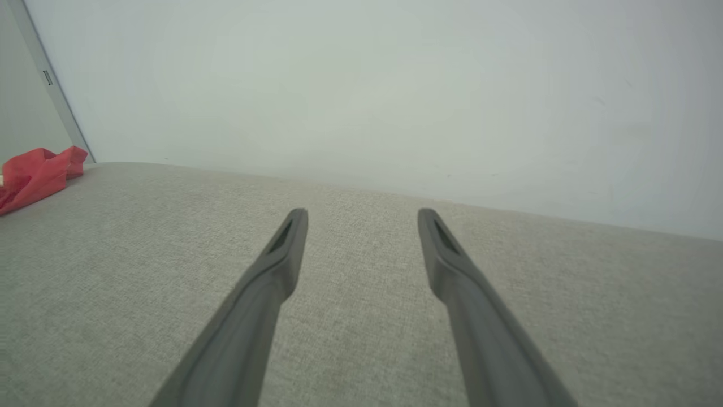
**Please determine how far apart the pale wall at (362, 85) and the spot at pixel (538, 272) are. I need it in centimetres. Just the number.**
37.0

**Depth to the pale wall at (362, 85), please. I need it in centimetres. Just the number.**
44.8

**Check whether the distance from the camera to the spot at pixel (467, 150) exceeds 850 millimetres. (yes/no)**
no

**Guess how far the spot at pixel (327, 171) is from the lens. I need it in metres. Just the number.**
0.548

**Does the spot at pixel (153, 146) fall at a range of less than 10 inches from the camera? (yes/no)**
no

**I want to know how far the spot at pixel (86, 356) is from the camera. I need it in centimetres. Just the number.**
14.8

